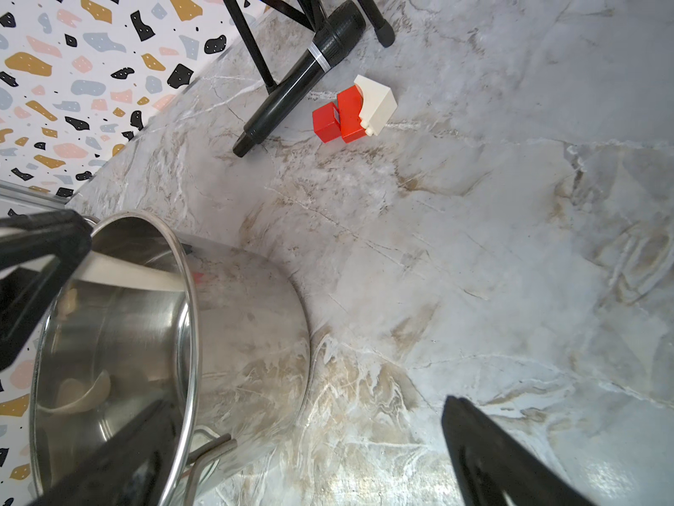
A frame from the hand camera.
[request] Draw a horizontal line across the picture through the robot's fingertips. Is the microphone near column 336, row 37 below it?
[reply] No.
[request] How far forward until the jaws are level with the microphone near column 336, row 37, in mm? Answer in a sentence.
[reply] Looking down the gripper's axis, the fingertips are behind the microphone near column 336, row 37 by 353 mm.
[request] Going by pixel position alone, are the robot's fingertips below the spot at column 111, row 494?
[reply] No.
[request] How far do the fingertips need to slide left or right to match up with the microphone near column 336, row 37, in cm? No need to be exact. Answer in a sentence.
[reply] To be in line with the microphone near column 336, row 37, the fingertips should slide 3 cm right.
